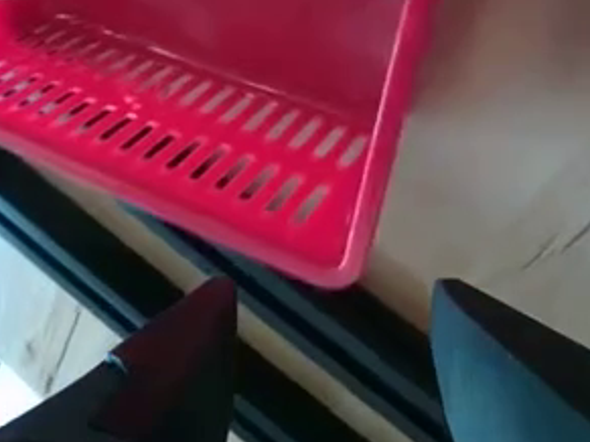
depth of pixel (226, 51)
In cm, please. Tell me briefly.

From the viewpoint of this photo, pixel (226, 51) is 18.4 centimeters away.

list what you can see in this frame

A red slotted plastic basket, dark gripper fingers, black rails or strips, and a light wood-look surface.

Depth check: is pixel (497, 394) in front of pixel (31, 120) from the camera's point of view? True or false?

true

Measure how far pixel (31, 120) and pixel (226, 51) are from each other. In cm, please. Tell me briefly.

The real-world distance between pixel (31, 120) and pixel (226, 51) is approximately 5.6 centimeters.

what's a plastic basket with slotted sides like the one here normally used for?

holding or carrying small items

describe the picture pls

A slightly blurry wrist-cam view of a red plastic basket with slots, sitting above black strips on a pale wood-look surface, with two dark gripper fingers at the bottom.

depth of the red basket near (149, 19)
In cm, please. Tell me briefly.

The camera sees the red basket near (149, 19) at a depth of 19.1 centimeters.

